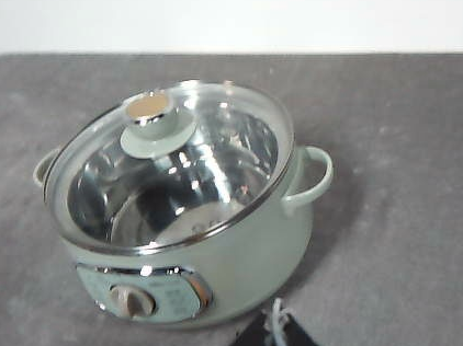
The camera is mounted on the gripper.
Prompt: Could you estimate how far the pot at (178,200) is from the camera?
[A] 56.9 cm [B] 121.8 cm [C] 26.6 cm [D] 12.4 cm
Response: [A] 56.9 cm

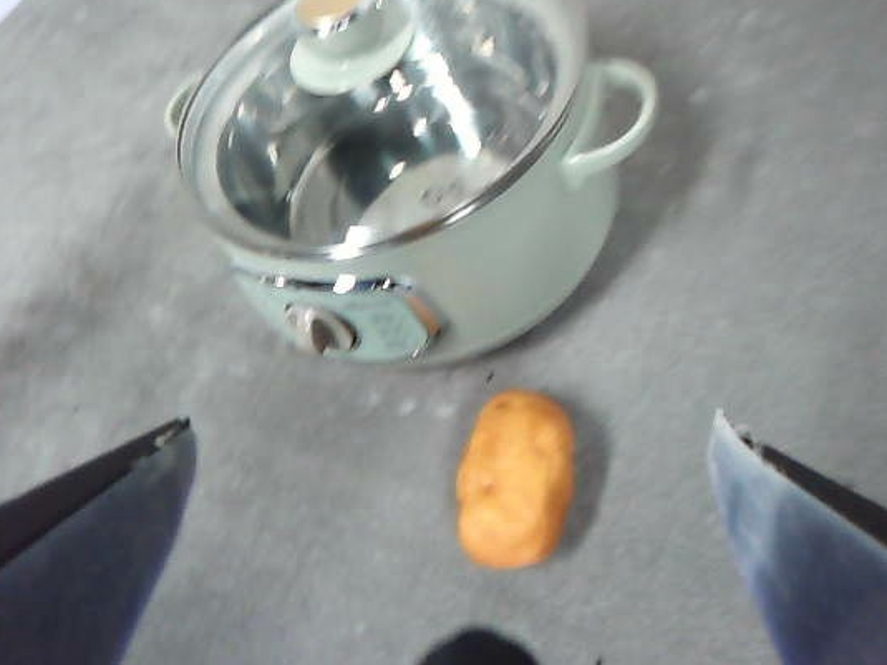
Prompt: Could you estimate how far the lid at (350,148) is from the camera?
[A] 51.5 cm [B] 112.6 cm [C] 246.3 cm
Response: [A] 51.5 cm

